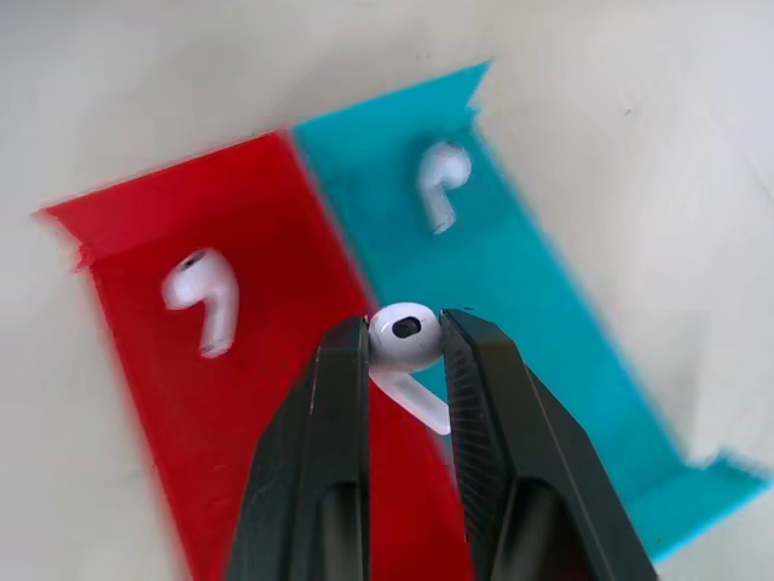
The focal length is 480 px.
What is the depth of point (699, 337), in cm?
19.8
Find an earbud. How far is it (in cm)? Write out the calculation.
Location: (202, 277)
Opposite edges: (181, 262), (234, 335)
Apparent size = √((234 − 181)² + (335 − 262)²) = 90 px
Actual size ≈ 3.4 cm
Distance = focal length × actual size ÷ apparent size = 480 × 3.4 ÷ 90 = 18.1 cm
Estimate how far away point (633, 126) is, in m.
0.233
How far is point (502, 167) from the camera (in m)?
0.215
